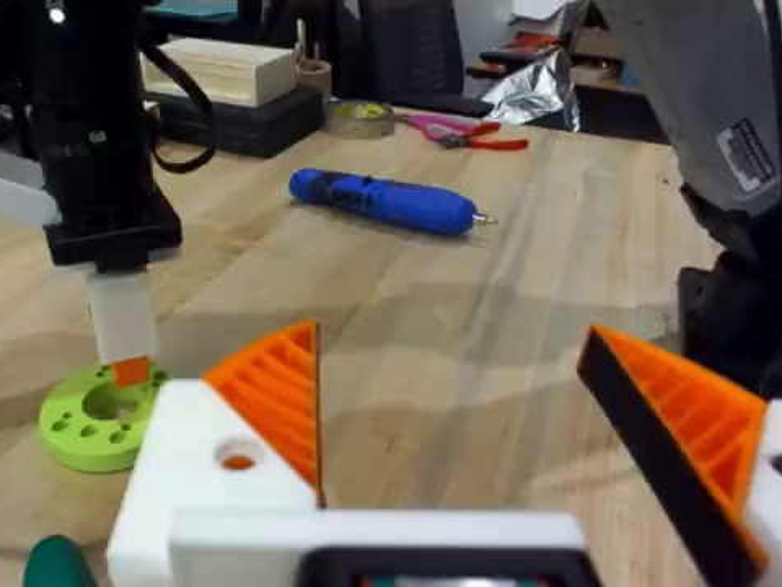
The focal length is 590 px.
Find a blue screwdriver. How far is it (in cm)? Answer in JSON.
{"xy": [426, 209], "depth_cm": 58.8}
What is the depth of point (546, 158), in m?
0.797
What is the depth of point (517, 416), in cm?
39.7
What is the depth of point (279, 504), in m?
0.123
